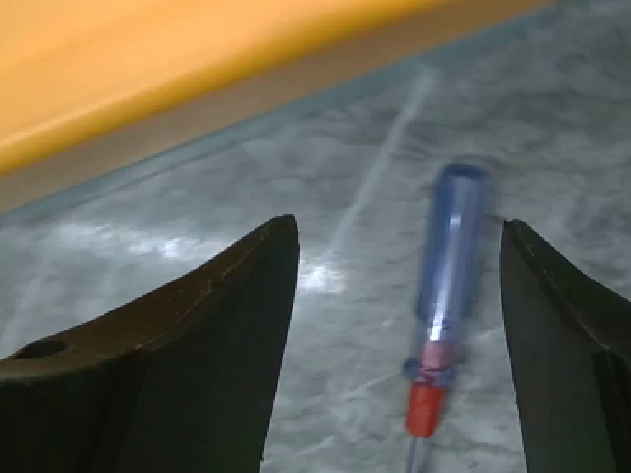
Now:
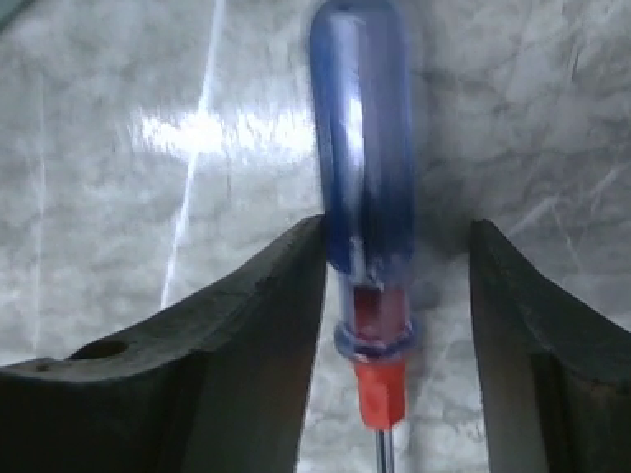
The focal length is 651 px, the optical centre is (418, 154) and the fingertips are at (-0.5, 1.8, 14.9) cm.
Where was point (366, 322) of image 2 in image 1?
[428, 358]
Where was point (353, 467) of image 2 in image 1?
out of view
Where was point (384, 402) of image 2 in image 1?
[430, 417]
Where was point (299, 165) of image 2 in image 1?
[403, 256]
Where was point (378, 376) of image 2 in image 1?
[426, 397]
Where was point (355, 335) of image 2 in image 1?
[424, 365]
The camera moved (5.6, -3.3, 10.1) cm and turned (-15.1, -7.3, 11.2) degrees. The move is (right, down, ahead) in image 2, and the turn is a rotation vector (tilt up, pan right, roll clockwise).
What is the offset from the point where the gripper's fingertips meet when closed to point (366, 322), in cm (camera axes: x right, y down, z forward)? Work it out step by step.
Match in image 1: (428, 358)
Lens distortion: small
With the camera's turn undone = (428, 358) rotated by (15.1, 7.3, -11.2) degrees = (531, 169)
Parallax in x = 531 - 366 = 165 px
Pixels from centre = 531 - 418 = 113 px
Depth = (focal length * move right - pixels from centre * move ahead) / parallax = (651 * 5.6 - 113 * 10.1) / 165 = (3645.6 - 1141.3) / 165 = 2504.3 / 165 = 15.2 cm
Right of the camera = (x - centre x) * depth / focal length = (366 - 418) * 15.2 / 651 = -1.2 cm
Down from the camera = (y - centre y) * depth / focal length = (322 - 154) * 15.2 / 651 = 3.9 cm
From the fingertips = (right, down, depth) - fingertips = (-1.2, 3.9, 15.2) - (-0.5, 1.8, 14.9) = (-0.7, 2.1, 0.3) cm
Would closing now pinch that exact spot? maybe
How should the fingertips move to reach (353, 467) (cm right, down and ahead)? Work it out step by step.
Match in image 1: out of view, so can't triangulate
Depth ≈ 18.7 cm
Right of the camera = (x - centre x) * depth / focal length = (353 - 418) * 18.7 / 651 = -1.9 cm
Down from the camera = (y - centre y) * depth / focal length = (467 - 154) * 18.7 / 651 = 9.0 cm
From the fingertips = (right, down, depth) - fingertips = (-1.9, 9.0, 18.7) - (-0.5, 1.8, 14.9) = (-1.4, 7.2, 3.8) cm
Would closing now pinch that exact spot? no
